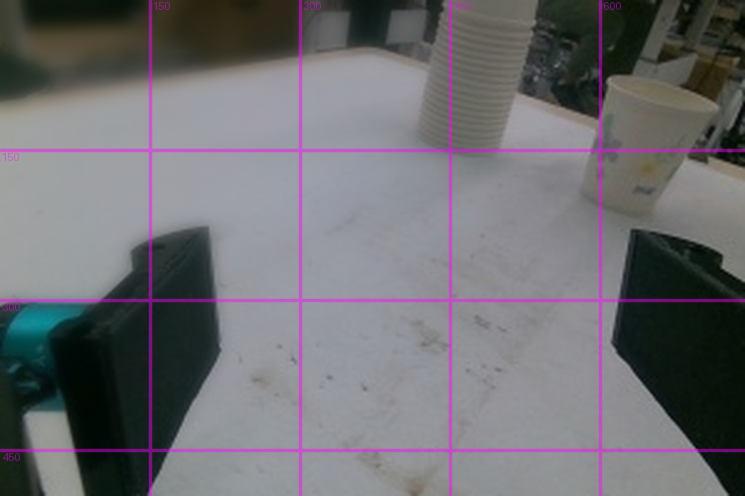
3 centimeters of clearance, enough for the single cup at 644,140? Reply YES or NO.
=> NO
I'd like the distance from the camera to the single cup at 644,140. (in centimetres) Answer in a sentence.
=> The camera sees the single cup at 644,140 at a depth of 35.3 centimeters.
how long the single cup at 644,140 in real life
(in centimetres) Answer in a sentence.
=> Lengthwise, the single cup at 644,140 comes in at around 9.5 centimeters.
